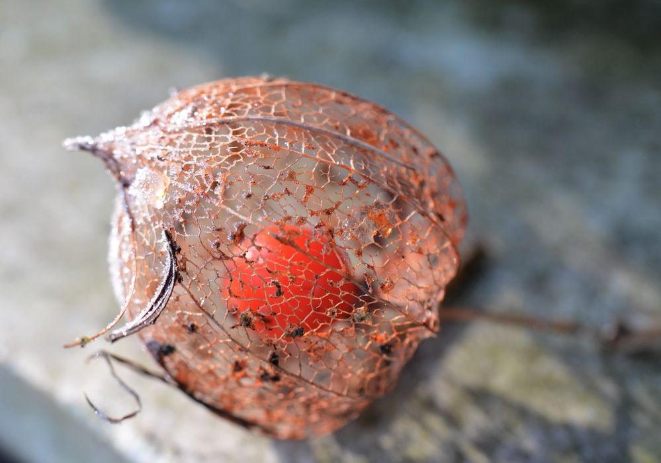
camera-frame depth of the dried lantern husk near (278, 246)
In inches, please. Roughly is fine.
4
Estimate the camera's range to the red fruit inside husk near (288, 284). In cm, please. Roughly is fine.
10
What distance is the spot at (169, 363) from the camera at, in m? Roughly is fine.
0.11
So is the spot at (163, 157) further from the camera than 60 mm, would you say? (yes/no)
yes
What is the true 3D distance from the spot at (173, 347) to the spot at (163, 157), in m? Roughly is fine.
0.02
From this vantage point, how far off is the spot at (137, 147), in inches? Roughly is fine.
4
